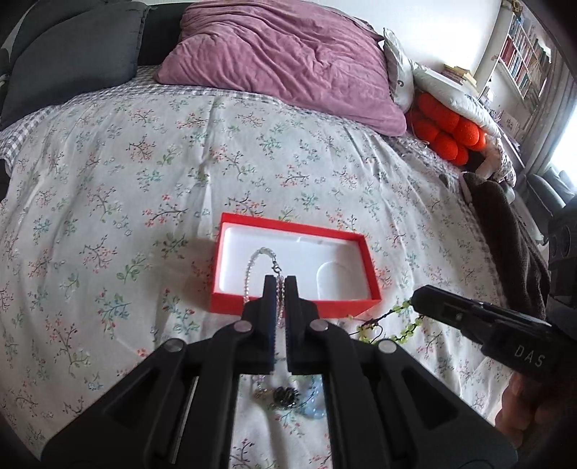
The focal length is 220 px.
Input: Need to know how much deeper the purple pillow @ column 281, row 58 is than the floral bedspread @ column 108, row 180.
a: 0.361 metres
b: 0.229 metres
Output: b
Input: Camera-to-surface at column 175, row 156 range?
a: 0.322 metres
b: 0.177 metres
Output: a
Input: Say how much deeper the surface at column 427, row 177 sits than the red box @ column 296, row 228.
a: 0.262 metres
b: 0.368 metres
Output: a
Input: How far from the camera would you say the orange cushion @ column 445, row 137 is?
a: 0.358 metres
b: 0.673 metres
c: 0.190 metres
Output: b
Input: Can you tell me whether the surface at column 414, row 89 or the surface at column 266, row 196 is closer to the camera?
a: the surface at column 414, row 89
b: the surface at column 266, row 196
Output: b
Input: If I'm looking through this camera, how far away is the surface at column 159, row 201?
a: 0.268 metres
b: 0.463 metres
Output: a
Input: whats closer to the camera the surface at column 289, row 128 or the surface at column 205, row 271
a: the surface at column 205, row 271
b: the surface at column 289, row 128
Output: a
